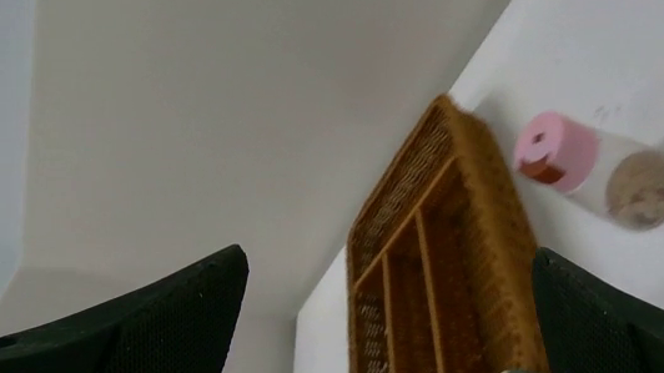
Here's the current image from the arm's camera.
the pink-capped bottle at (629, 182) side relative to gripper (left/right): right
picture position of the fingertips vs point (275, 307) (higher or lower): higher
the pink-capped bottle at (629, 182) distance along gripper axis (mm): 136
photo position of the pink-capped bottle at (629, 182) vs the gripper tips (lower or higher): higher
